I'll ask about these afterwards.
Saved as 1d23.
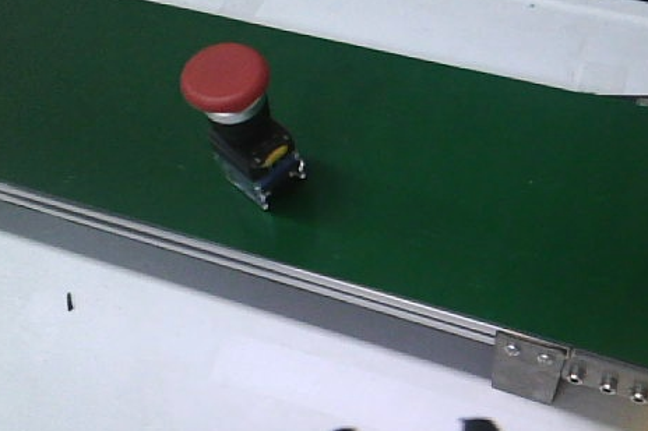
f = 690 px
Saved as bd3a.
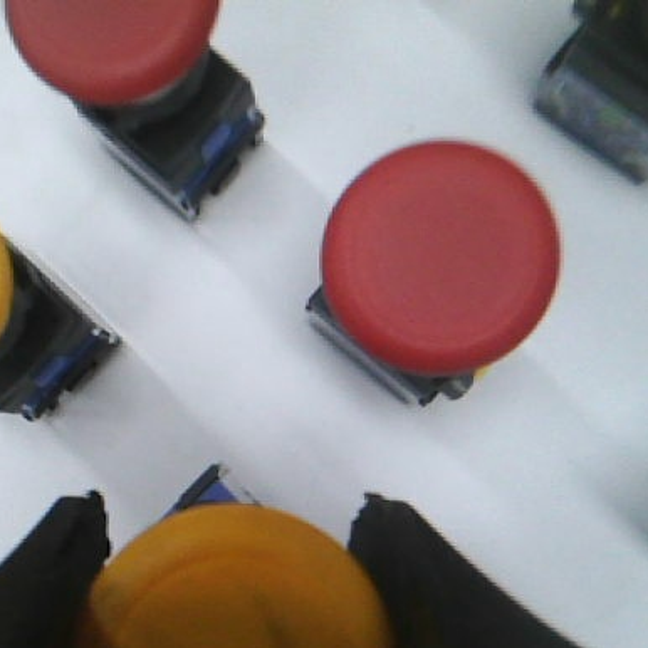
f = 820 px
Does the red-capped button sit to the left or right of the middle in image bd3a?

right

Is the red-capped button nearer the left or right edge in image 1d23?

left

